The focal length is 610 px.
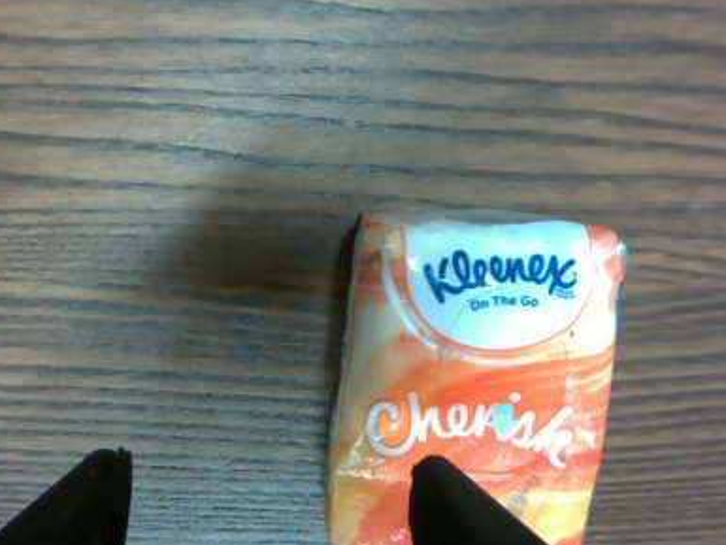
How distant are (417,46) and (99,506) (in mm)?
115

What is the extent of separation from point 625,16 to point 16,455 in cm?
17.7

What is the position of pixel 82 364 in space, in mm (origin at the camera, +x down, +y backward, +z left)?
(22, -139, 67)

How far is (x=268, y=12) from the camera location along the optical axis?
0.446 ft

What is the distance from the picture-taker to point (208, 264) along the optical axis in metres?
0.140

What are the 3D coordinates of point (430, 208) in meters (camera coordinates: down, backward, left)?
(-0.015, -0.147, -0.015)

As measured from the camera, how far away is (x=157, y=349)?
5.54 inches

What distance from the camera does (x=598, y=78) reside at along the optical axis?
149mm

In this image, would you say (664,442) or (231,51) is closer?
(231,51)

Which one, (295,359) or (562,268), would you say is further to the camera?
(295,359)

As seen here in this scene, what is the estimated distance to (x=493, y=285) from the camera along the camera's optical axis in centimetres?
12.2

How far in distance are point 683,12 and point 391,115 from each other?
71mm

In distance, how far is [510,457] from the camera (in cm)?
12.9

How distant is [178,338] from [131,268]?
20 millimetres

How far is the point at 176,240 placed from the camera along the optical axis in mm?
139

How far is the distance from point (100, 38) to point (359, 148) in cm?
6.4

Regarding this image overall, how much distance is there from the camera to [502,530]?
7.1cm

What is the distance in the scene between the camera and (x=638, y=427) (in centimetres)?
16.1

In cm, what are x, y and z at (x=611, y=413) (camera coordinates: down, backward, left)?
(3.4, -15.9, -6.0)
